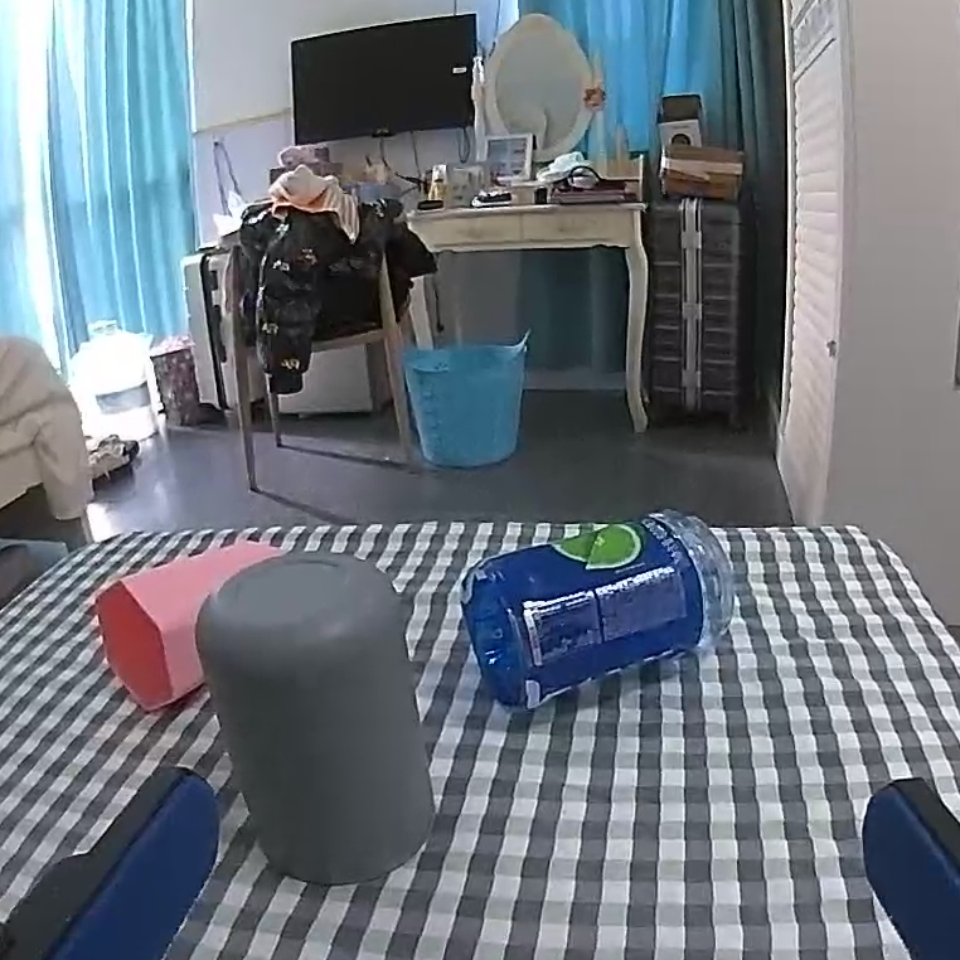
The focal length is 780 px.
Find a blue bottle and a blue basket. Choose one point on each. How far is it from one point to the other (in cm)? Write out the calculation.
Blue bottle: pixel (596, 601), depth ≈ 32.0 cm
Blue basket: pixel (470, 386), depth ≈ 205.0 cm
Offset across the image ≈ 51.6 cm
Depth offset = 205.0 − 32.0 = 173.0 cm
Distance = √(offset across the image² + depth offset²) = √(51.6² + 173.0²) = 180.5 cm
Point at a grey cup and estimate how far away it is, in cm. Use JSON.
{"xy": [309, 675], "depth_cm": 22.2}
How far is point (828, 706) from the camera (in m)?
0.33
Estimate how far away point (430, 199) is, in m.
2.24
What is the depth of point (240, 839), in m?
0.27
